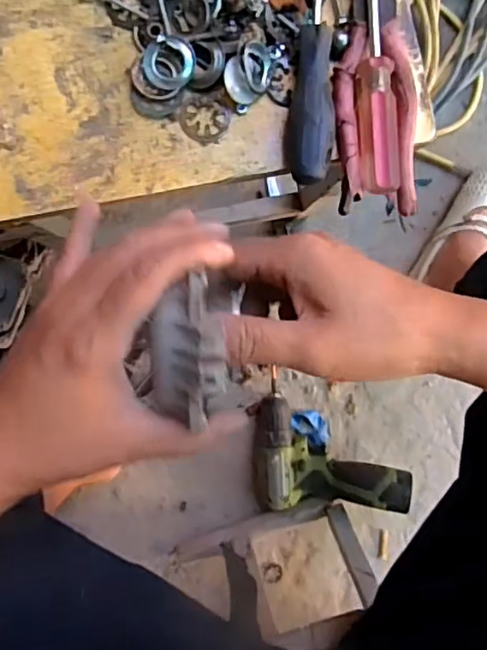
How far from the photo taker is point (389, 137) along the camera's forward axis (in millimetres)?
366

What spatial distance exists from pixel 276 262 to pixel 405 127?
150 mm

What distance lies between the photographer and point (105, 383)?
0.935 feet

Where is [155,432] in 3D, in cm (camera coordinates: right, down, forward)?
(-4.2, 5.0, 30.1)

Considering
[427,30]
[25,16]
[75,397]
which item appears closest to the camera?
[75,397]

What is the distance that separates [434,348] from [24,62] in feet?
0.988

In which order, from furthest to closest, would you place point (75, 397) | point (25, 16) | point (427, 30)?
point (427, 30), point (25, 16), point (75, 397)

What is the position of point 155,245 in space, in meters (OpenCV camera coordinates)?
(-0.041, -0.038, 0.285)

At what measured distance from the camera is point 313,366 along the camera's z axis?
28.1 centimetres

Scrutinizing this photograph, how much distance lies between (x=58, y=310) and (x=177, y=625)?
0.306 metres

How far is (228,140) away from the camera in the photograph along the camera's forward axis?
0.382 meters

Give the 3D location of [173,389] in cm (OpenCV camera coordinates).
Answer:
(-3.2, 2.8, 28.6)

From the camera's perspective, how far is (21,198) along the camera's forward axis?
37.3 cm

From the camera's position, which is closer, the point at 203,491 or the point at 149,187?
the point at 149,187

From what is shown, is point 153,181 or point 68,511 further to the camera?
point 68,511

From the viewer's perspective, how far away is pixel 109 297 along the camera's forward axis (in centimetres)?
27.8

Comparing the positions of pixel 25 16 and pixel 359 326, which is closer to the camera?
pixel 359 326

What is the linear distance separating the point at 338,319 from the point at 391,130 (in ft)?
0.505

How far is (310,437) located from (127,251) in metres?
0.601

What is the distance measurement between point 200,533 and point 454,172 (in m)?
0.603

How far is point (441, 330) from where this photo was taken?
0.283 metres

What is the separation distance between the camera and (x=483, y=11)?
0.804 m

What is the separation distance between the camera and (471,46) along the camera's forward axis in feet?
2.663
